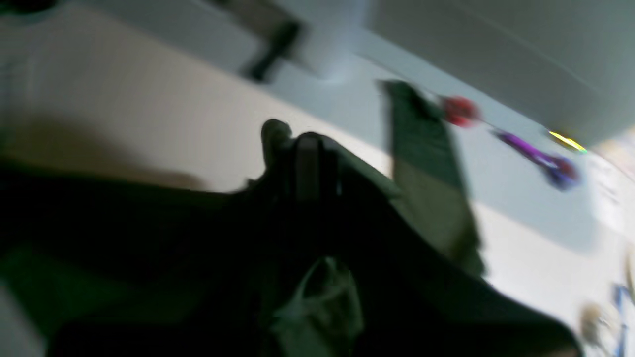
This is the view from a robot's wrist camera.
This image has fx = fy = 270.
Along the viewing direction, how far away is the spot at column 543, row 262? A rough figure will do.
Around 0.40 m

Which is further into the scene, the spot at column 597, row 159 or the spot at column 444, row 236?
The spot at column 597, row 159

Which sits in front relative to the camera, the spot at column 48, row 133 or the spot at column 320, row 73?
The spot at column 48, row 133

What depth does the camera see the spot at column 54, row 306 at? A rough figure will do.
Around 0.22 m

